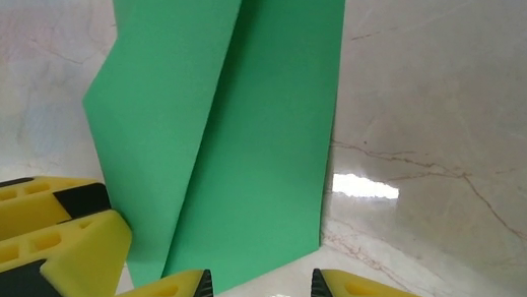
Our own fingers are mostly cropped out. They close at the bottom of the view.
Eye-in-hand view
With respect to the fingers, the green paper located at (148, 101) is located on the left.
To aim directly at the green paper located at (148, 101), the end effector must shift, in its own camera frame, up.
